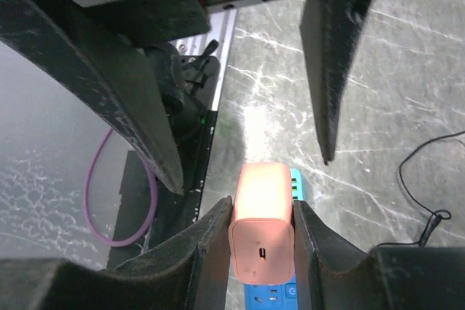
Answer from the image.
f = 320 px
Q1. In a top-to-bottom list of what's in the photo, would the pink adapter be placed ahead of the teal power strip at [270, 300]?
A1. yes

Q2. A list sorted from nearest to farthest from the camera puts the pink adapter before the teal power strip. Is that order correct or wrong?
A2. correct

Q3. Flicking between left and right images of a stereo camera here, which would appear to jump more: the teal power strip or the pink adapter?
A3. the pink adapter

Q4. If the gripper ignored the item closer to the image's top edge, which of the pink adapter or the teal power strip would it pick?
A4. the teal power strip

